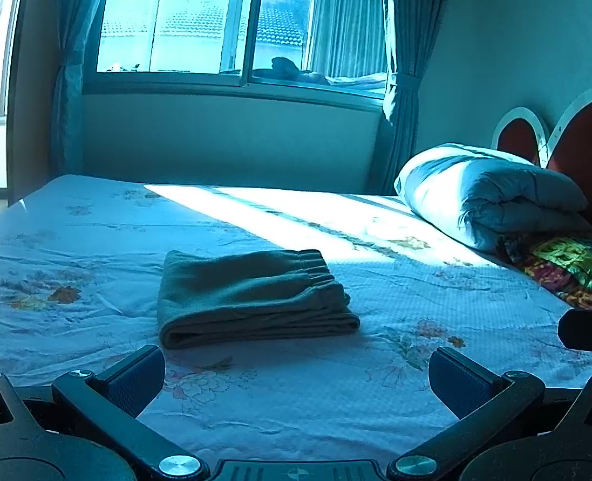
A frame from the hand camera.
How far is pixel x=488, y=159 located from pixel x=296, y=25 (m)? 1.565
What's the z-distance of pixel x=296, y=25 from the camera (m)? 2.174
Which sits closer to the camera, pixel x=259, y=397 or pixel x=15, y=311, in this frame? pixel x=259, y=397
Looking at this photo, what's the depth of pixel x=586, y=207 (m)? 1.133
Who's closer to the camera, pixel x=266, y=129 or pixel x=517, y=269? pixel x=517, y=269
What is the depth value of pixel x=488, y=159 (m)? 1.160
